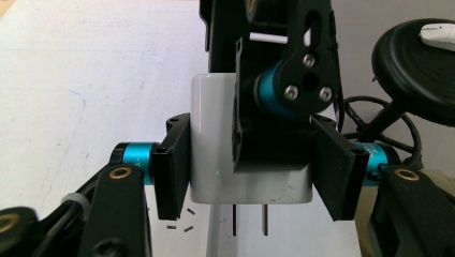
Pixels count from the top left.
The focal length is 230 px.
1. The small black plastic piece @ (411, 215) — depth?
~6.2 cm
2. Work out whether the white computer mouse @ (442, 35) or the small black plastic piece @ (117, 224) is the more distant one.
The white computer mouse
